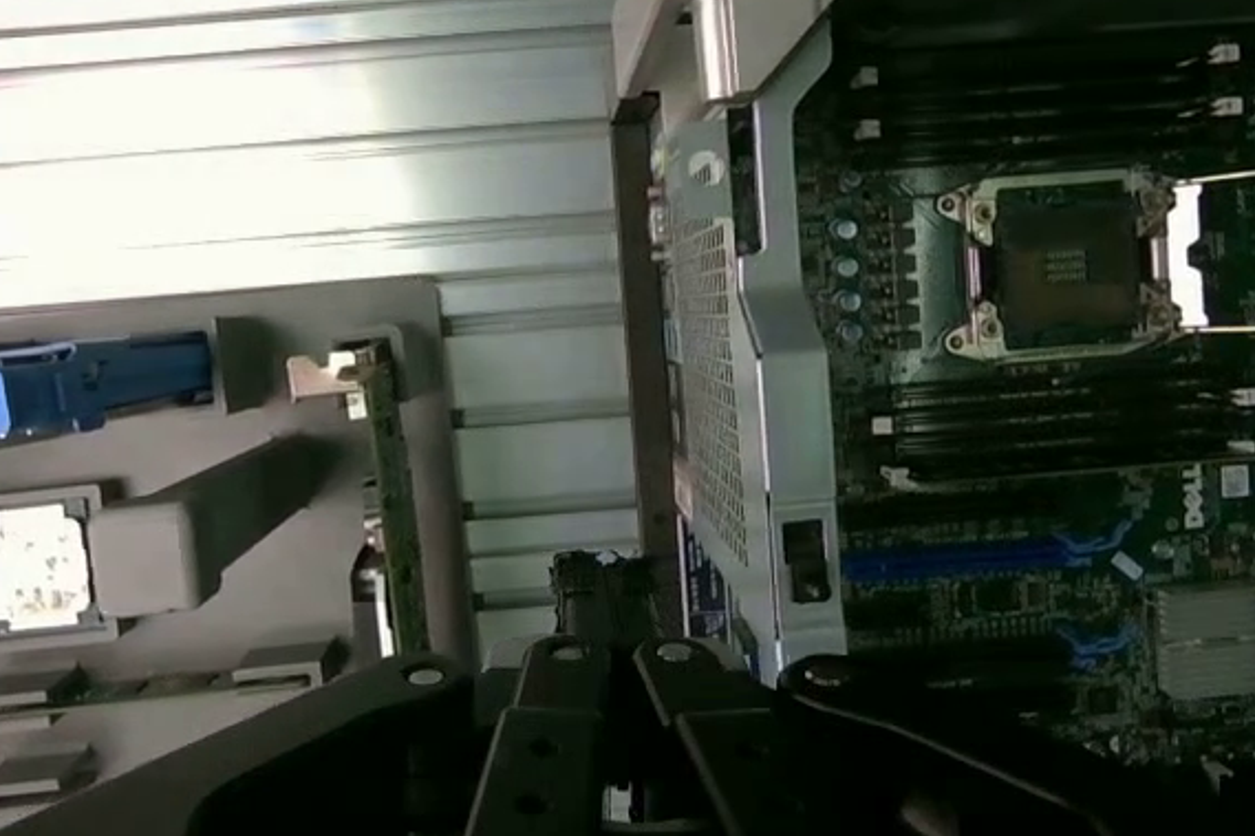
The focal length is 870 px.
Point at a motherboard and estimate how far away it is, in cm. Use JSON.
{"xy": [1031, 219], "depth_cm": 34.7}
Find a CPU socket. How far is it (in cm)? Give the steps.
Position in the image: (1066, 248)
Edge pixels: (964, 271), (1167, 259)
Span in the image = sqrt((1167 - 964)^2 + (271 - 259)^2) = 203 px
Actual span ≈ 8.1 cm
Distance from the camera = focal length * actual span / span in the image = 870 * 8.1 / 203 = 34.7 cm
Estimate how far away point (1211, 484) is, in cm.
35.2
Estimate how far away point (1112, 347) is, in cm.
34.8
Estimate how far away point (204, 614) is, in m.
0.363
